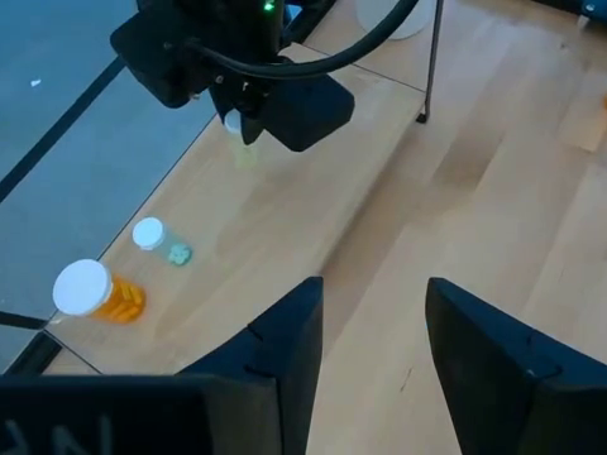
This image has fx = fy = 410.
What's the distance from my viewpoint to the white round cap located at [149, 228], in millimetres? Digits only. 343
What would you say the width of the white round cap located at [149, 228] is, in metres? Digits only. 0.027
